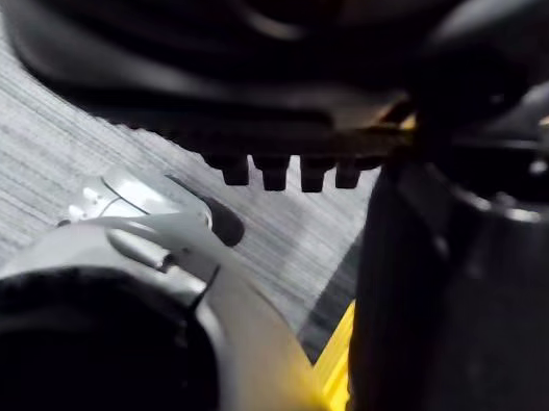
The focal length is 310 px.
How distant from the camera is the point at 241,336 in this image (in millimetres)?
83

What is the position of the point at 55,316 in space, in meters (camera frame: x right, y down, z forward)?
(-0.044, 0.023, 0.067)

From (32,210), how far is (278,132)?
600mm

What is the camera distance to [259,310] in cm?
10.4

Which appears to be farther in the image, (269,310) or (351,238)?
(351,238)

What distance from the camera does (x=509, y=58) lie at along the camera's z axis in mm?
45

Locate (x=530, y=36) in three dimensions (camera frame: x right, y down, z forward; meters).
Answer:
(0.037, -0.025, 0.043)

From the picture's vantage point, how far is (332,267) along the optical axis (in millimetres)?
716

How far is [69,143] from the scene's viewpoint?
543 millimetres

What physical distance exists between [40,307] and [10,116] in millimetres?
594

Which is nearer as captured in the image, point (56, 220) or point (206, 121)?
point (206, 121)

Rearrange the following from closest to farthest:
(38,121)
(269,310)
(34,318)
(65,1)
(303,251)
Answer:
(65,1)
(34,318)
(269,310)
(38,121)
(303,251)

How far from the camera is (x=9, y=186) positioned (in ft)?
1.686

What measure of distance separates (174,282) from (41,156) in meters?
0.566

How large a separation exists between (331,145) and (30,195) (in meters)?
0.601

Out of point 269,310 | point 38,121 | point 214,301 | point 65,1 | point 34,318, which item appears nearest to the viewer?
point 65,1

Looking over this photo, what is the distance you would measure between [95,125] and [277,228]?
37.0cm

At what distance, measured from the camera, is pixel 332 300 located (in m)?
0.716

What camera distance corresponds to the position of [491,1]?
0.130 ft

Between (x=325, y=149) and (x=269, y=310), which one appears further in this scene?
(x=269, y=310)

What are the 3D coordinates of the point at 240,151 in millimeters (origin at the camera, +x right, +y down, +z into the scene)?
(-8, -13, 76)

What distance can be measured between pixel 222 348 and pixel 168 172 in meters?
0.544

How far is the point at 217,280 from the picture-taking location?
4.01 inches
